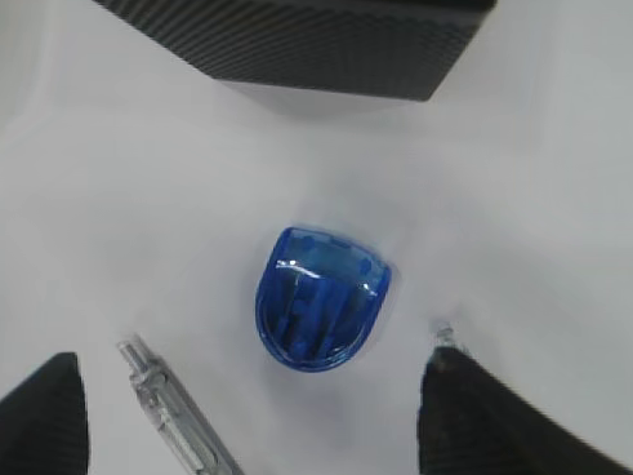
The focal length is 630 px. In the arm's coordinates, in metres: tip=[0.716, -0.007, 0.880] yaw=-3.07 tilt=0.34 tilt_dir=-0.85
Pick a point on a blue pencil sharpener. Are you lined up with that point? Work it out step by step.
Blue pencil sharpener: pixel (322, 288)
Spot straight below the gripper: (293, 284)
Gap right in the picture ~ 0.009 m
Gap up in the picture ~ -0.001 m
Picture right, in the arm's axes = (cos(yaw), sin(yaw)) = (cos(-3.07), sin(-3.07)) = (-0.997, -0.072)
Picture up, in the arm's axes = (-sin(yaw), cos(yaw)) = (0.072, -0.997)
Move = gap right * picture right + gap up * picture up = 0.009 * (-0.997, -0.072) + (-0.001) * (0.072, -0.997) = (-0.009, 0.000) m
Target = tip + move = (0.716, -0.007) + (-0.009, 0.000) = (0.707, -0.007) m
Distance to move = sqrt((-0.009)**2 + 0.000**2) = 0.009 m
Lined up (within 0.02 m)? 0.009 < 0.02, so yes
